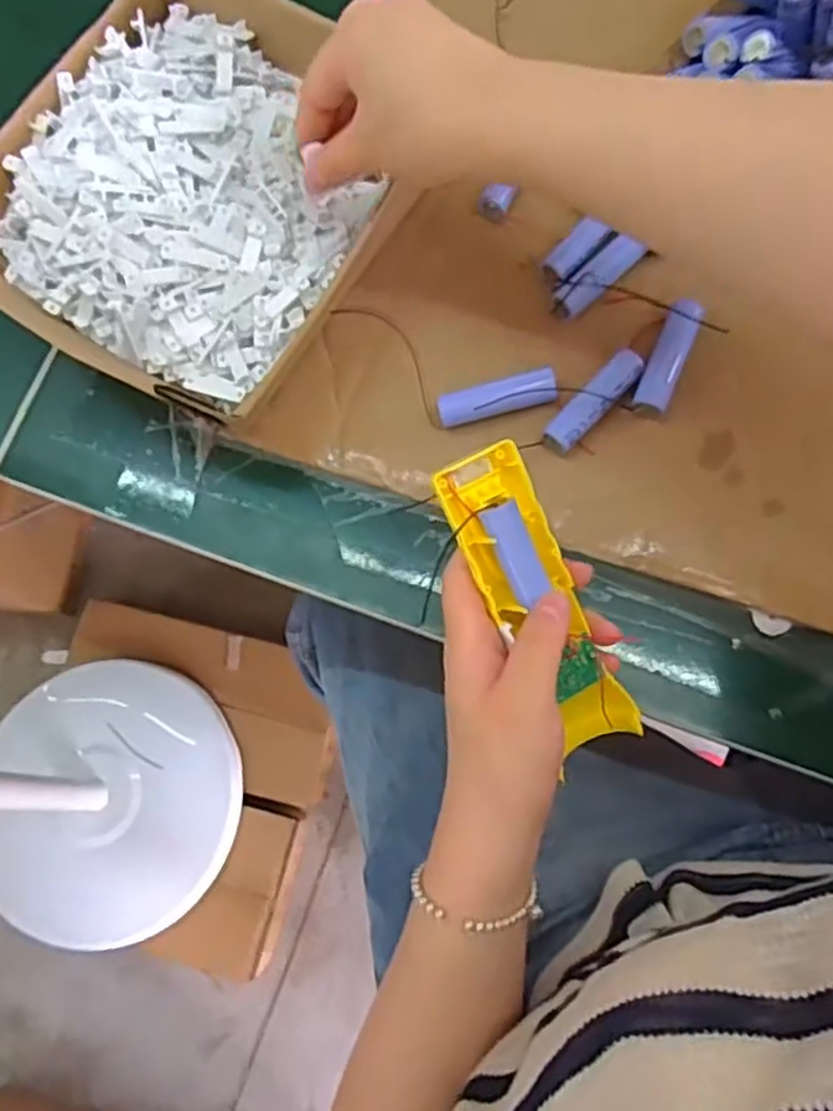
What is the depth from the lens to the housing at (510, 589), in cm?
37.5
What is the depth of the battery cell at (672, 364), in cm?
42.2
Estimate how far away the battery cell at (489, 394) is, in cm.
43.0
